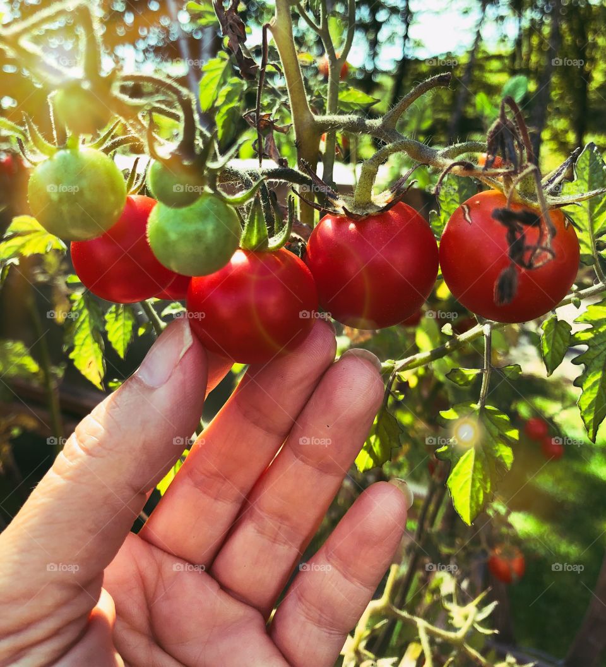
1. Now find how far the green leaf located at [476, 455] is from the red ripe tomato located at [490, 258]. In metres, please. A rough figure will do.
0.07
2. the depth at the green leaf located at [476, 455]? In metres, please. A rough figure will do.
0.27
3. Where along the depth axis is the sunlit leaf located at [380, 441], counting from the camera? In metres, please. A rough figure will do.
0.30
